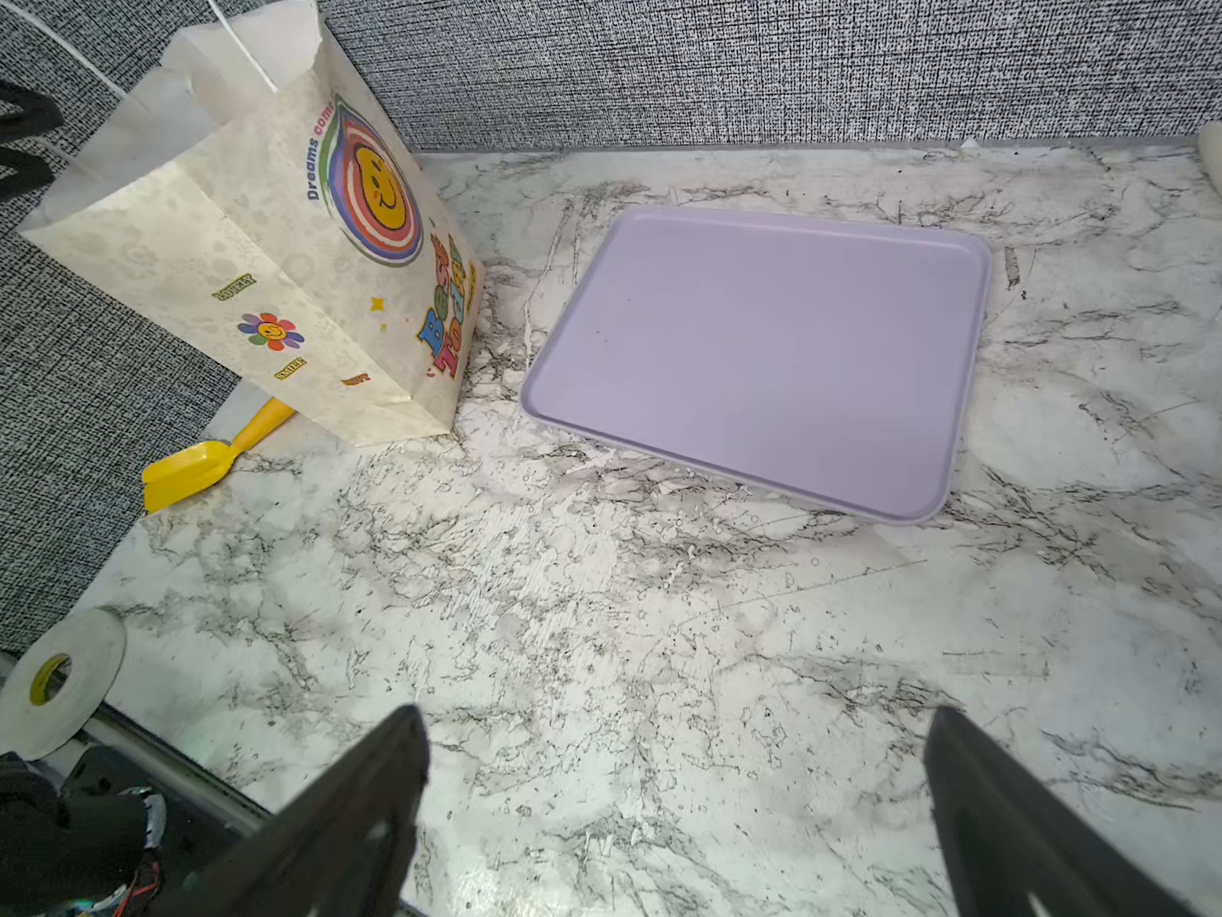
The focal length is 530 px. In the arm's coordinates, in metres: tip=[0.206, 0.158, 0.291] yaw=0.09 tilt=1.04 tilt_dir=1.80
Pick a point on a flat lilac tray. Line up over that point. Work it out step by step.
Flat lilac tray: at (765, 352)
Spot straight below the gripper: (785, 773)
Error right in the picture ≈ 0.018 m (as if seen from straight overhead; perspective puts the point's pixel left of the landing spot)
Error up in the picture ≈ 0.304 m
Picture right, in the arm's axes = (cos(yaw), sin(yaw)) = (cos(0.09), sin(0.09)) = (0.996, 0.090)
Picture up, in the arm's axes = (-sin(yaw), cos(yaw)) = (-0.090, 0.996)
Move = error right · picture right + error up · picture up = 0.018 · (0.996, 0.090) + 0.304 · (-0.090, 0.996) = (-0.009, 0.304) m
Goal = tip + move = (0.206, 0.158) + (-0.009, 0.304) = (0.197, 0.462) m
Distance to move = √((-0.009)² + 0.304²) = 0.304 m
Lined up before moving (within 0.02 m)? 0.304 ≥ 0.02, so no
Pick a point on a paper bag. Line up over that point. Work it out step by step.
Paper bag: at (277, 253)
Spot straight below the gripper: (785, 773)
Error right in the picture ≈ -0.295 m
Error up in the picture ≈ 0.288 m
Picture right, in the arm's axes = (cos(yaw), sin(yaw)) = (cos(0.09), sin(0.09)) = (0.996, 0.090)
Picture up, in the arm's axes = (-sin(yaw), cos(yaw)) = (-0.090, 0.996)
Move = error right · picture right + error up · picture up = -0.295 · (0.996, 0.090) + 0.288 · (-0.090, 0.996) = (-0.320, 0.260) m
Goal = tip + move = (0.206, 0.158) + (-0.320, 0.260) = (-0.114, 0.418) m
Distance to move = √((-0.320)² + 0.260²) = 0.412 m
Lined up before moving (within 0.02 m)? 0.412 ≥ 0.02, so no
